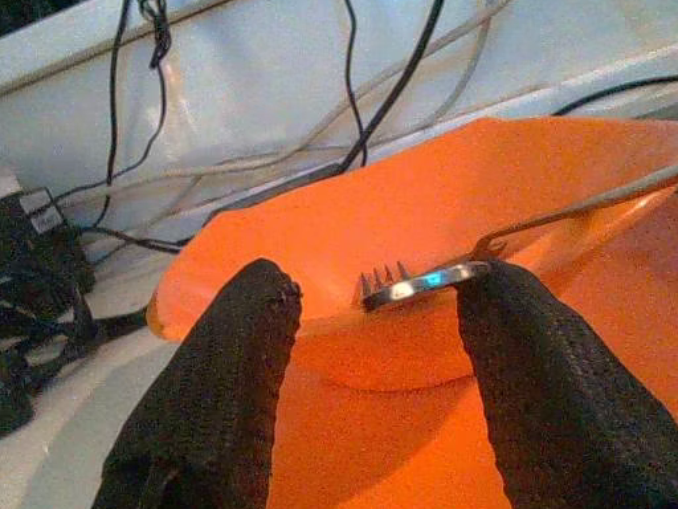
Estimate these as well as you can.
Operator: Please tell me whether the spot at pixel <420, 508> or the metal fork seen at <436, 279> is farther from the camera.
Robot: the spot at pixel <420, 508>
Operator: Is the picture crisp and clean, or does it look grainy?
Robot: It looks grainy and a little soft, with visible noise across the image.
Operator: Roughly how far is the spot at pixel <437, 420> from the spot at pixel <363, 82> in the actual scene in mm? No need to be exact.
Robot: about 361 mm
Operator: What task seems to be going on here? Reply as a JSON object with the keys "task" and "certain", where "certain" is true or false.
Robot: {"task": "handling a metal utensil with prongs over an orange object", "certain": false}
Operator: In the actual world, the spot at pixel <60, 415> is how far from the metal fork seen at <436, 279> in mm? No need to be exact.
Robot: about 259 mm
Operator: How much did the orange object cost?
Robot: I can't tell what it cost, because nothing in the photo shows a price.
